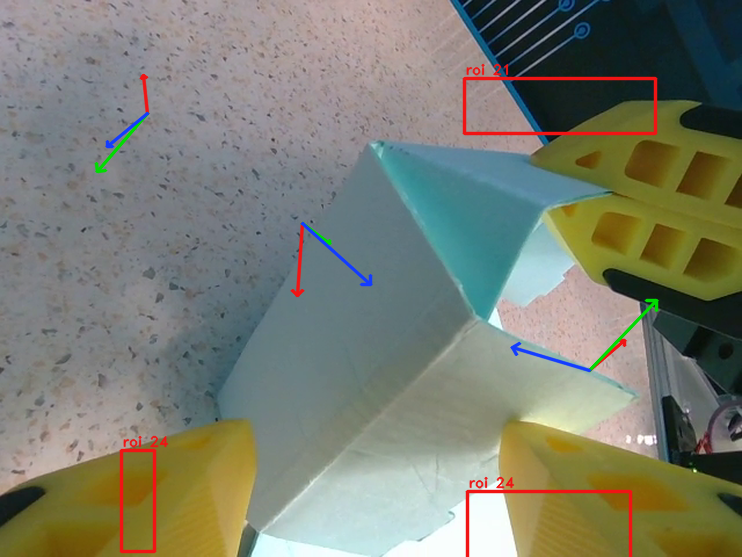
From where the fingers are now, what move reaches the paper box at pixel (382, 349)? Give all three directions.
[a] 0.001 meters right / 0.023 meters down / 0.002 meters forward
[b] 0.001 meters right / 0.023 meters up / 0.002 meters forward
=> b
